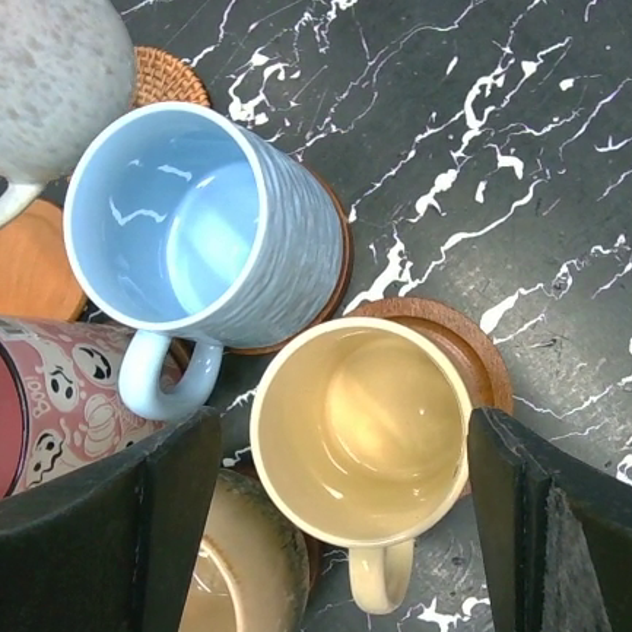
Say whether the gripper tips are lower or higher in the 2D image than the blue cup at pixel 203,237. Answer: Lower.
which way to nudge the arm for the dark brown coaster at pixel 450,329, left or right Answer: Right.
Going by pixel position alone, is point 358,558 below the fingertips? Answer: Yes.
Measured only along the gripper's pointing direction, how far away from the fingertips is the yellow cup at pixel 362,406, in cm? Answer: 8.3 cm.
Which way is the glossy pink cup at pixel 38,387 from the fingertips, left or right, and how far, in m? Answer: Left: 0.114 m.
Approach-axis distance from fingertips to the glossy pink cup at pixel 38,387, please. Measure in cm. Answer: 4.3 cm.
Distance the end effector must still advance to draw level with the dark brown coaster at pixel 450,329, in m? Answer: 0.108 m.
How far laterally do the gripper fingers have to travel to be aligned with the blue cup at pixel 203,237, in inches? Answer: Left: 3.2 in.
